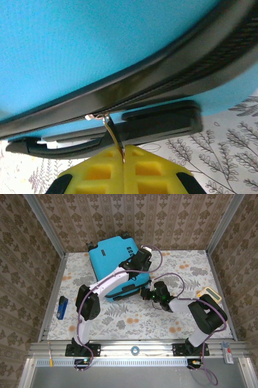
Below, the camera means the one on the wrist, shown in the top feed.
Before grasping the black side handle @ (163, 120), does the gripper need to go left? Yes or no?

No

Side offset from my fingertips to the black zipper track @ (155, 80)?

Right: 1.1 centimeters

wrist cam: the black zipper track @ (155, 80) above or below the jaws' center line, how far

Up: 5.0 centimeters

How far is the black side handle @ (163, 120) from the tool's pointing line, up or down, in the wrist camera image?

Up: 2.1 centimeters

